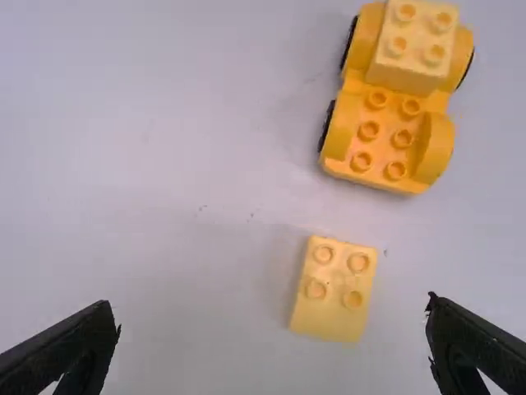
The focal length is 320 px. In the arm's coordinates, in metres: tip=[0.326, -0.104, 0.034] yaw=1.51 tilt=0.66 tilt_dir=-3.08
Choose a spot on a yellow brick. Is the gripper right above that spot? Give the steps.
Yellow brick: at (335, 288)
Going straight down, the gripper lands at: (285, 295)
Offset right in the image ≈ 0.024 m
Offset up in the image ≈ 0.004 m
Image right, in the arm's axes = (cos(yaw), sin(yaw)) = (cos(1.51), sin(1.51)) = (0.061, 0.998)
Image up, in the arm's axes = (-sin(yaw), cos(yaw)) = (-0.998, 0.061)
Move = offset right · image right + offset up · image up = 0.024 · (0.061, 0.998) + 0.004 · (-0.998, 0.061) = (-0.003, 0.024) m
New position = tip + move = (0.326, -0.104) + (-0.003, 0.024) = (0.323, -0.080) m
Length of the move = √((-0.003)² + 0.024²) = 0.024 m
Lined up (within 0.02 m)? 0.024 ≥ 0.02, so no
